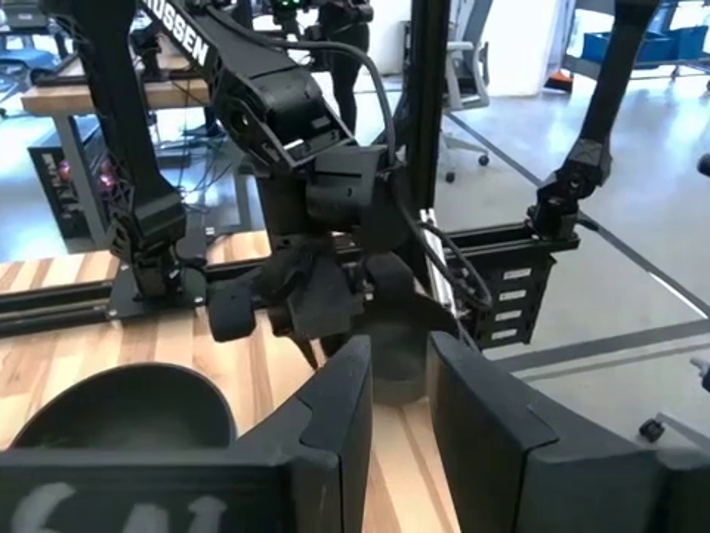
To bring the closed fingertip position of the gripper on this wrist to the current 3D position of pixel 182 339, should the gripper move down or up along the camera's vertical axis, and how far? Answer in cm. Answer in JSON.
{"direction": "down", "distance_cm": 7.3}

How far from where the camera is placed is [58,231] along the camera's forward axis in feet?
8.082

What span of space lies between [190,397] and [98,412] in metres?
0.070

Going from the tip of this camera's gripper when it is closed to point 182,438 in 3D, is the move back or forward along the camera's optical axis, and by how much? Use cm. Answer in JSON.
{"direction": "forward", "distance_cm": 26.4}

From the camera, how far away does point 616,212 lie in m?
2.719

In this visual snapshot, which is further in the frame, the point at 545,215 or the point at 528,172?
the point at 528,172

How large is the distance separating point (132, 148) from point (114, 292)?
214mm

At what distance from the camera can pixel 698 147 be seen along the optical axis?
357.0 cm

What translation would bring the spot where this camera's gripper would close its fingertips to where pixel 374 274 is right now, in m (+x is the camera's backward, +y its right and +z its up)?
(-0.325, 0.008, 0.013)

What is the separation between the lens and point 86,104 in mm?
1615

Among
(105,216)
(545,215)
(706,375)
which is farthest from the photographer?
(105,216)

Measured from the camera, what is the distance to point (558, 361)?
68.74 inches

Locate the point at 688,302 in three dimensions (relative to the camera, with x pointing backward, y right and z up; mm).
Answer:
(-2030, 1421, -155)

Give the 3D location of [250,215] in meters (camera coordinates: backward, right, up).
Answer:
(-2.018, -0.439, 0.214)

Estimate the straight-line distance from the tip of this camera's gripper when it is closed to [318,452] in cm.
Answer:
5.4

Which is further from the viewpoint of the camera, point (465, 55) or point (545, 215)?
point (465, 55)

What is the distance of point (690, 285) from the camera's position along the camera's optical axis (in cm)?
212.8

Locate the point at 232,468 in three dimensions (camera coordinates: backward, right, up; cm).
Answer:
(-3.5, -0.9, -1.5)

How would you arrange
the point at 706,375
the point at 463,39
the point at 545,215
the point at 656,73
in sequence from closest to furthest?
the point at 545,215, the point at 706,375, the point at 463,39, the point at 656,73

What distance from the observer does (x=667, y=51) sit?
4.572m

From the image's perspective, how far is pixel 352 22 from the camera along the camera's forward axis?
5.607 ft

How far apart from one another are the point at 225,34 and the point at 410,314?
30.8 cm

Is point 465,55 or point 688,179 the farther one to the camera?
point 688,179

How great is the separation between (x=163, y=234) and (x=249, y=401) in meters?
0.231

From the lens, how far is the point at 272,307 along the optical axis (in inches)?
16.45

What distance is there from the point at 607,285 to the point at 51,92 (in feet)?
7.628

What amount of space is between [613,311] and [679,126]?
2895 mm
